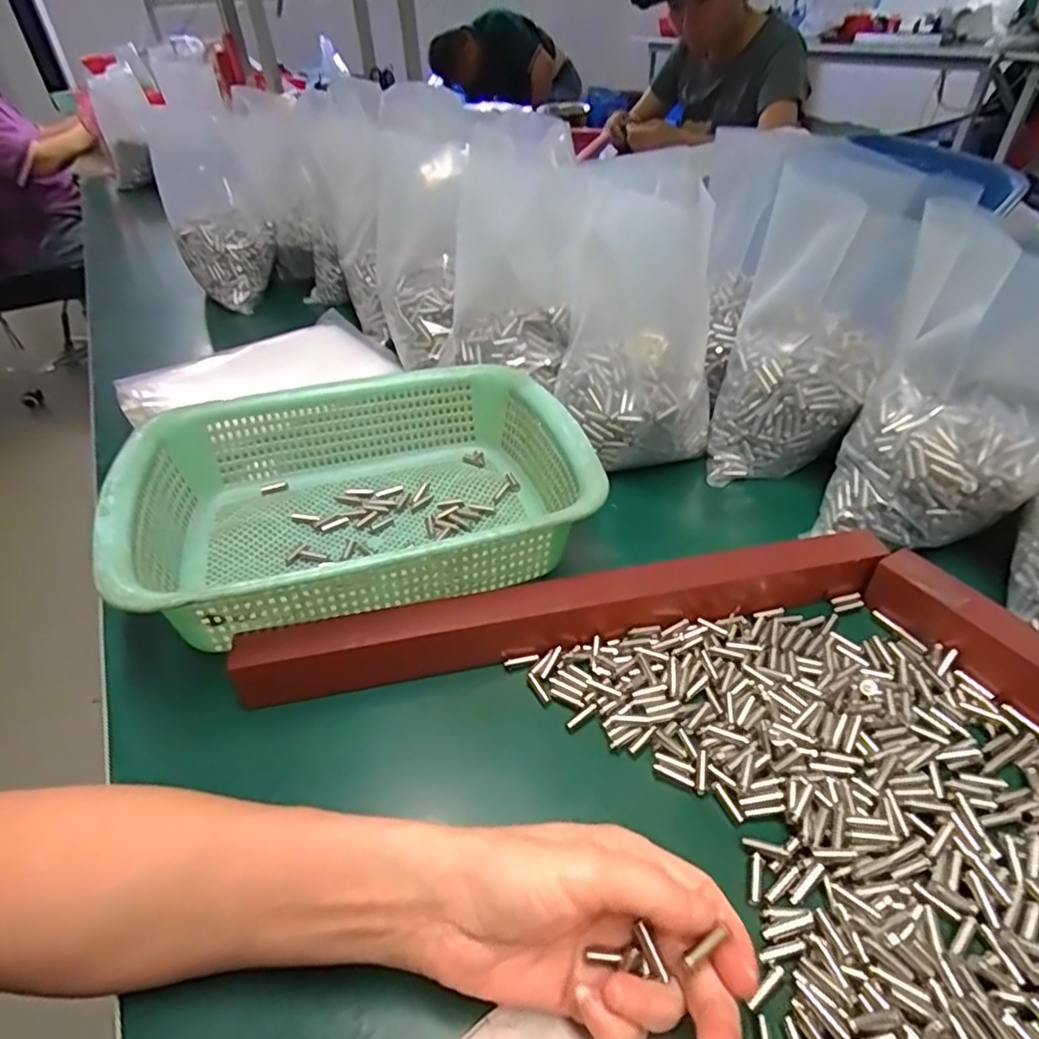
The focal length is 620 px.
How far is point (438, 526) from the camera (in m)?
0.395
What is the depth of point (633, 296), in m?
0.433
